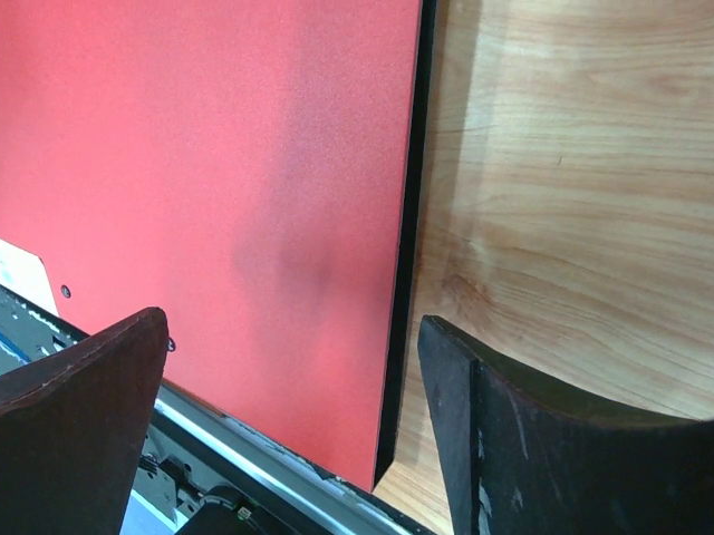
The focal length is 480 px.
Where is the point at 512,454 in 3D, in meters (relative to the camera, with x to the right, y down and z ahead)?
(0.025, 0.031, 0.081)

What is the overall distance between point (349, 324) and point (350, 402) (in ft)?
0.110

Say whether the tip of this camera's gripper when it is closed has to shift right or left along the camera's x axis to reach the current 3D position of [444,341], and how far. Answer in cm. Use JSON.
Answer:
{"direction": "right", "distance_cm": 4.2}

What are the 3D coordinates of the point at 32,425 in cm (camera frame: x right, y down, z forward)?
(-5.4, 2.6, 7.4)

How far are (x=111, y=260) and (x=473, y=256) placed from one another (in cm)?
17.6

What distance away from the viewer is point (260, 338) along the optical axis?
190mm

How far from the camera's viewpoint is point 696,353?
0.428 feet

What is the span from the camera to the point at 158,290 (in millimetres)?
215

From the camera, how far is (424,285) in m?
0.162

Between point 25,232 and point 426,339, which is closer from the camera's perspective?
point 426,339

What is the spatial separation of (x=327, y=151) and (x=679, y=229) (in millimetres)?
92

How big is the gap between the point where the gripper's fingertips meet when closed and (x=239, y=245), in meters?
0.045

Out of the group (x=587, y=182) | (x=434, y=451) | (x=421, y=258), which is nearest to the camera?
(x=587, y=182)

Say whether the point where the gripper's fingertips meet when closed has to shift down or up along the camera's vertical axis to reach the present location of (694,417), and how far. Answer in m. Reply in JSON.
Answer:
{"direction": "down", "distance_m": 0.023}

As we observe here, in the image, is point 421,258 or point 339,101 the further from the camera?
point 421,258

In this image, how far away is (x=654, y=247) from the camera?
12.6 cm

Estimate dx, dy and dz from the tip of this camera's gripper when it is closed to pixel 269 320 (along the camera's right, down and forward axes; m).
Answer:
(-0.013, 0.003, 0.036)

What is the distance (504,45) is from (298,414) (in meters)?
0.149

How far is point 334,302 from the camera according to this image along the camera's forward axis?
0.539 feet

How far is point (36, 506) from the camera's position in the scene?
7.5 cm

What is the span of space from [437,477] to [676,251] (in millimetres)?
121

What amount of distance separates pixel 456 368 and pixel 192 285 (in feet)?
0.430

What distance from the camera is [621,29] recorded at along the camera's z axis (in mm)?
112

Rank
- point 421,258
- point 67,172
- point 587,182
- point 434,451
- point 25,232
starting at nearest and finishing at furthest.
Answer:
point 587,182 < point 421,258 < point 434,451 < point 67,172 < point 25,232

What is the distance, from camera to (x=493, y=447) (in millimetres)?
89

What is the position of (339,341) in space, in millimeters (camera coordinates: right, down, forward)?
(-7, 26, 170)
